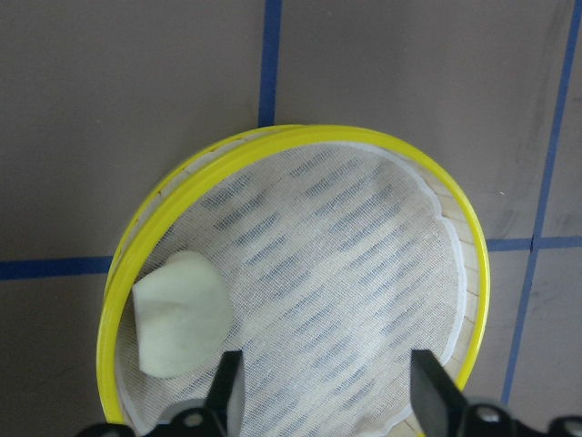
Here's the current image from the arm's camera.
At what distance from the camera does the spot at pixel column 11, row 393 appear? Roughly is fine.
about 23cm
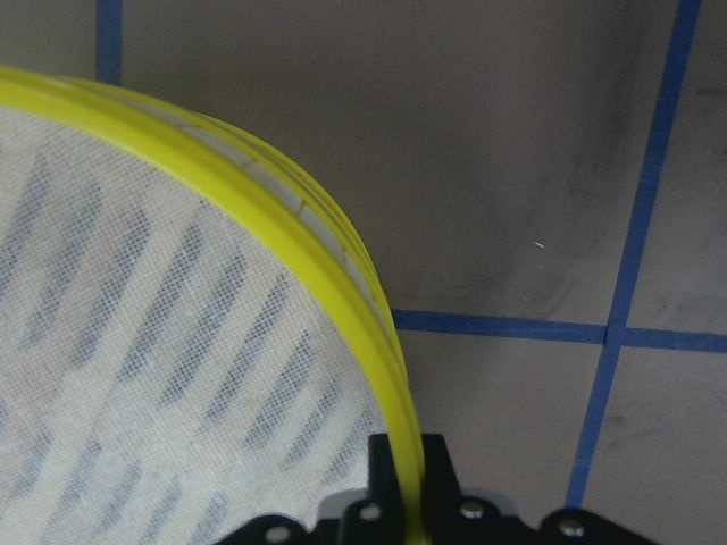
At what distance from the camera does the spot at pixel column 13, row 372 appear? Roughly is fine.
about 15cm
